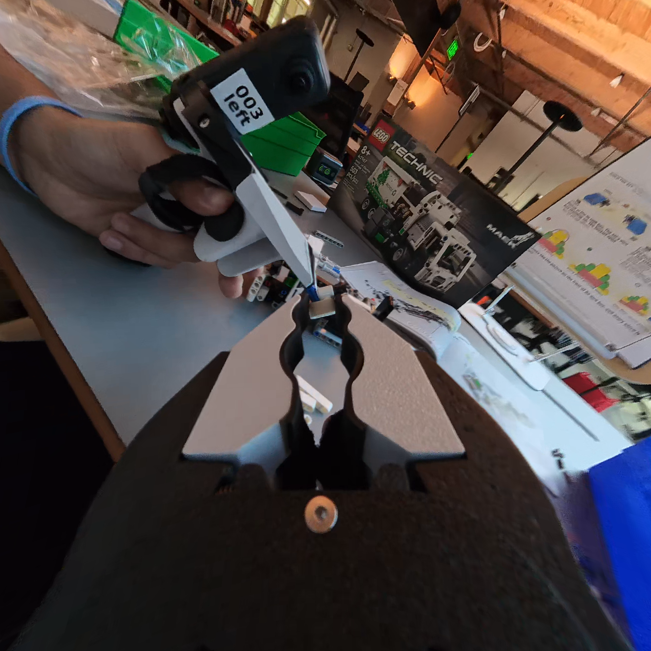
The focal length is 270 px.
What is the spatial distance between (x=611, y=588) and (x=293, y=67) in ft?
1.682

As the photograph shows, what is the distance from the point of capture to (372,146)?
0.520 metres

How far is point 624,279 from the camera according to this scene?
447mm

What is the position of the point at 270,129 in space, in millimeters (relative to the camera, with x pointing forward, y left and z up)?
(475, 95, 341)

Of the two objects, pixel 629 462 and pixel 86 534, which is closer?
pixel 86 534

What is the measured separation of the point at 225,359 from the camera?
0.091 m

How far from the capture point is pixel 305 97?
20.4 centimetres

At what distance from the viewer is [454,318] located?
0.443 metres

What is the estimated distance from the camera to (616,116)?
4.427 metres

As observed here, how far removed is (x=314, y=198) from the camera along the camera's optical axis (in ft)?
1.812

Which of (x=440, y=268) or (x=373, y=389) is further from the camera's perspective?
(x=440, y=268)

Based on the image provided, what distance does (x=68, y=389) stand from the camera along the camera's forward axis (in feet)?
0.857

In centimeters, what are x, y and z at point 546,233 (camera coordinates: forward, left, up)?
(50.4, -40.7, 17.0)

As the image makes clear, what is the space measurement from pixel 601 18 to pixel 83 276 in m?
6.569

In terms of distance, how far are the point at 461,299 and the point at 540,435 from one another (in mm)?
232

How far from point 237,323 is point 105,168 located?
5.04 inches

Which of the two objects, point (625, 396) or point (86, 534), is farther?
point (625, 396)
